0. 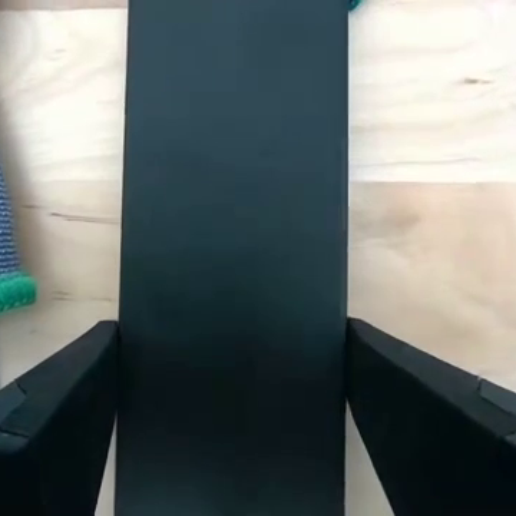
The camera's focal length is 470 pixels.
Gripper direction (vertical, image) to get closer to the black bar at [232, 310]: up.
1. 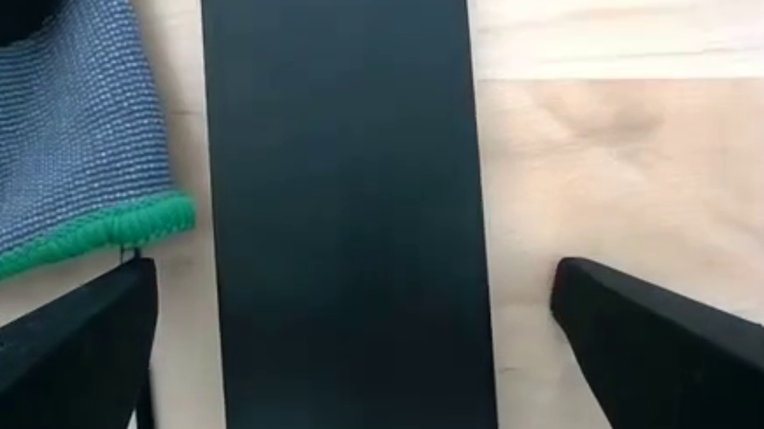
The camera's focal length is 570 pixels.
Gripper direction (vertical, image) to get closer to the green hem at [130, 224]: up.
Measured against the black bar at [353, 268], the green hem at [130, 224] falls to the left in the image.
